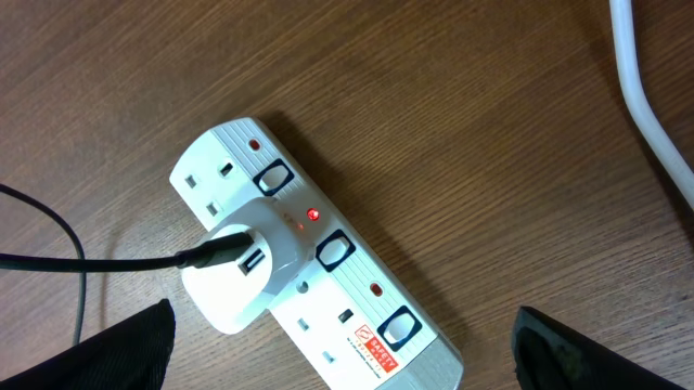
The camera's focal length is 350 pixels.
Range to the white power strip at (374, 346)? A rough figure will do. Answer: 19 cm.
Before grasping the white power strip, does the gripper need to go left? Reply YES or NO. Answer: NO.
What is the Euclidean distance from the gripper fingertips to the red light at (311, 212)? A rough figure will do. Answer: 11 cm.
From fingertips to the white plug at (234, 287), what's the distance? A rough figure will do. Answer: 9 cm.
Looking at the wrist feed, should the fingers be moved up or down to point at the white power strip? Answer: Down.
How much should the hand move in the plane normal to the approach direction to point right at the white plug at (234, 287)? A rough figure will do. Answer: 5 cm left; 4 cm down.
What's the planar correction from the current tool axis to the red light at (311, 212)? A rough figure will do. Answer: 2 cm left; 2 cm down.
